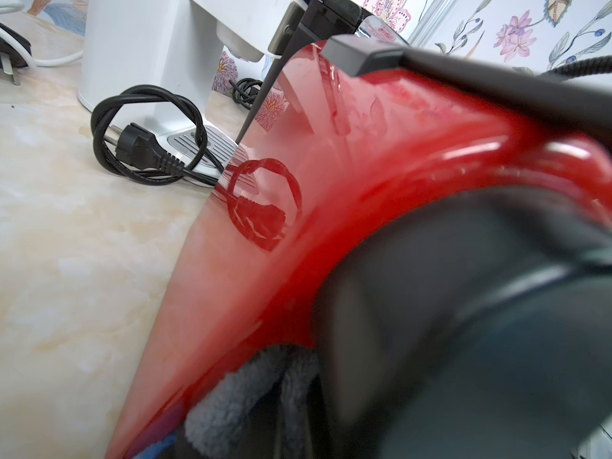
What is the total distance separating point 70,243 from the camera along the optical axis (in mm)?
180

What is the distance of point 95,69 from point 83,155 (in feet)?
0.31

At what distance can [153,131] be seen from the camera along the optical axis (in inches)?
11.01

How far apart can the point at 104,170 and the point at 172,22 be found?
0.479 feet

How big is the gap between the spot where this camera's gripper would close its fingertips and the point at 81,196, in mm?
230

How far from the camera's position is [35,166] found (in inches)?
7.97

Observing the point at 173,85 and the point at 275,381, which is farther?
the point at 173,85

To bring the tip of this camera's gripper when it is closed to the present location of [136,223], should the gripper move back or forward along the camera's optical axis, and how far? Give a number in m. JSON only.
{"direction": "forward", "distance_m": 0.126}

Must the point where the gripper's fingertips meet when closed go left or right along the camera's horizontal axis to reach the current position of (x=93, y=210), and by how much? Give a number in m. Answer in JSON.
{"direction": "left", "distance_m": 0.174}

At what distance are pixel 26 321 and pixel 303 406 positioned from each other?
0.578 feet

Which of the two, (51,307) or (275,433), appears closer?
(275,433)

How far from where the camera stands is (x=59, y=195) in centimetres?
19.8

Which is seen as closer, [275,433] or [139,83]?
[275,433]

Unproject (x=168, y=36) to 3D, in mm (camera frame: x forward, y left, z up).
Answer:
(232, 130, 171)

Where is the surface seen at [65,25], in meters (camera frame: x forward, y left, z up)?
(0.390, 0.391, 0.311)

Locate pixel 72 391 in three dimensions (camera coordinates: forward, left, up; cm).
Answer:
(13.4, 12.7, -8.2)

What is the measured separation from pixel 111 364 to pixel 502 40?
0.88 m

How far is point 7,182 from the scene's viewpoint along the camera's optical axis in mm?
182

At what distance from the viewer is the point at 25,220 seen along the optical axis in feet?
0.57

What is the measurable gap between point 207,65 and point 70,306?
285 mm

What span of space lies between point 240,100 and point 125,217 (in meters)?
0.42

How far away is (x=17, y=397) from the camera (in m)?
0.12

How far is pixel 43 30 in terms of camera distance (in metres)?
0.34

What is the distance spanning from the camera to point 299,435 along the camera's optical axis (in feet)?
0.21

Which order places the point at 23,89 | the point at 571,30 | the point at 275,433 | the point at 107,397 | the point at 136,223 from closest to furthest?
the point at 275,433 → the point at 107,397 → the point at 136,223 → the point at 23,89 → the point at 571,30

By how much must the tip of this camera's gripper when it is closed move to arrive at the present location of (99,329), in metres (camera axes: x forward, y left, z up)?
(0.062, 0.127, -0.011)

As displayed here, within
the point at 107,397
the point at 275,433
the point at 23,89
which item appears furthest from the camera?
the point at 23,89
